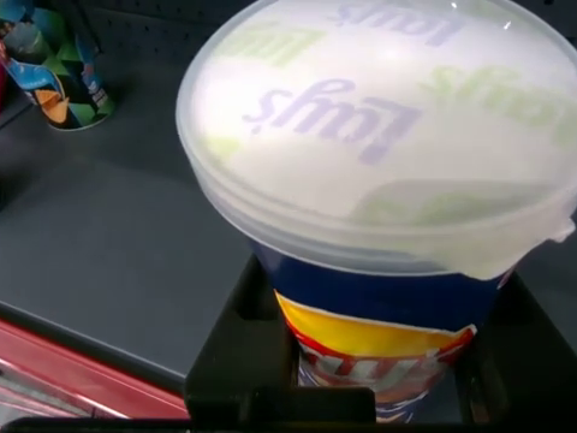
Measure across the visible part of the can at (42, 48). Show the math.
Real size: about 6.0 cm
Edges: (10, 74), (70, 27)
Size in the image = sqrt((70 - 10)^2 + (74 - 27)^2) = 76 px
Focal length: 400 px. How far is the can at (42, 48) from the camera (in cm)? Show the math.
Depth = focal length * real size / size in the image = 400 * 6.0 / 76 = 31.6 cm
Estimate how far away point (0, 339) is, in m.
0.264
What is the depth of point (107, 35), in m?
0.443
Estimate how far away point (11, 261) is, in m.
0.284
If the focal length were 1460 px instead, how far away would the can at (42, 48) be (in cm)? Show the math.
Depth = focal length * real size / size in the image = 1460 * 6.0 / 76 = 115.3 cm
